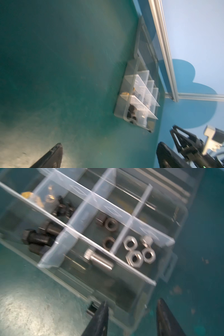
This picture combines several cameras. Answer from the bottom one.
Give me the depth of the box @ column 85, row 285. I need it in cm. around 22.4 cm
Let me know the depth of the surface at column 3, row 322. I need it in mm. around 222 mm
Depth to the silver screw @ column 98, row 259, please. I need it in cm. around 21.7 cm
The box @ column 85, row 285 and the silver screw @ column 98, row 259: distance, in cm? around 4.8 cm
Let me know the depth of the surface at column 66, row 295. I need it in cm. around 22.4 cm
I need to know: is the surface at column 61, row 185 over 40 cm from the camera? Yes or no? no
